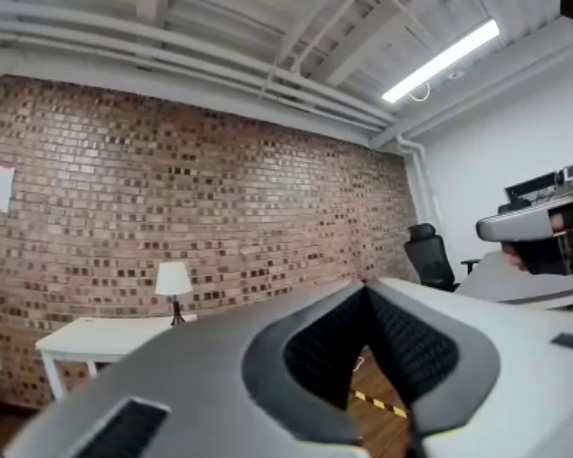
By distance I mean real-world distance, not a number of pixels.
The vector from pixel <346, 221> to pixel <204, 215> has a length of 1.34 metres.
Pixel <506, 155> appears at a camera distance of 1.49 metres.
Measured in 3D, the distance from pixel <485, 205> to pixel <394, 346> is 2.88 metres.
The depth of pixel <410, 98> exceeds that of pixel <204, 215> by 0.51 metres.
The z-distance from the camera to pixel <346, 221> is 2.18 metres.
Between pixel <394, 346> and pixel <485, 205>, the one that lies farther from the camera is pixel <485, 205>.
The distance between the lens and pixel <171, 93> is 1.52 metres.
The distance of pixel <506, 155> from pixel <171, 93> is about 3.48 metres.
